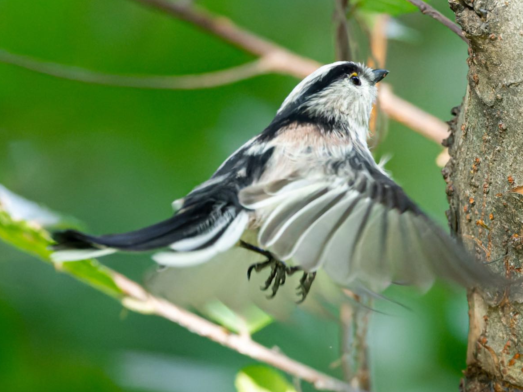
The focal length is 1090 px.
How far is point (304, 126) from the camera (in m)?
0.398
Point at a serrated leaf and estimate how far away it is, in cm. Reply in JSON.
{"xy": [30, 239], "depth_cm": 36.3}
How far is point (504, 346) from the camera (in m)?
0.305
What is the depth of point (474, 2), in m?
0.283
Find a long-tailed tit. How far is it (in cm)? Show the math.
Position in the image: (305, 203)
Edge pixels: (57, 232), (483, 265)
Size in the image = √((483 − 57)² + (265 − 232)²) = 427 px
True size ≈ 13.2 cm
Distance = focal length × true size ÷ size in the image = 1090 × 13.2 ÷ 427 = 33.7 cm
